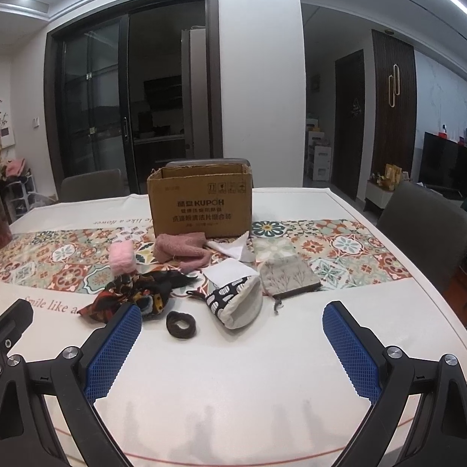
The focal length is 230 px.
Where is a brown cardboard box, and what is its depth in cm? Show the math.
Location: (208, 199)
Edge pixels: (149, 203), (251, 199)
Size in pixels = √((251 − 149)² + (203 − 199)²) = 102 px
Actual size ≈ 22.7 cm
Distance = focal length × actual size / size in pixels = 230 × 22.7 / 102 = 51.2 cm
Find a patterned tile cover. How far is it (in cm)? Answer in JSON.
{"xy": [342, 251], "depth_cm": 48.1}
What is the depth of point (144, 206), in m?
0.768
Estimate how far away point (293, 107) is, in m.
1.402
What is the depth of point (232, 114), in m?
1.441
